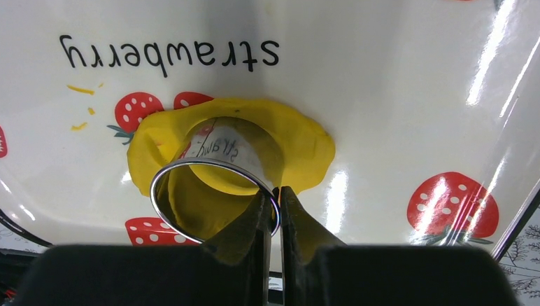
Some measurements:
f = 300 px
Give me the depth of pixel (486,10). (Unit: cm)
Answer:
Approx. 11cm.
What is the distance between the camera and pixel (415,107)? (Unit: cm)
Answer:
Approx. 14cm.
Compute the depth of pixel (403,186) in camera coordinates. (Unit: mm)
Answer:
Approx. 166mm.
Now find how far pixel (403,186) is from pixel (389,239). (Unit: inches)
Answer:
Approx. 2in.
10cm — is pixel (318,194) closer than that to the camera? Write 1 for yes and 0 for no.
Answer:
0
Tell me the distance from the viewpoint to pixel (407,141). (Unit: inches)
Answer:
Approx. 6in.
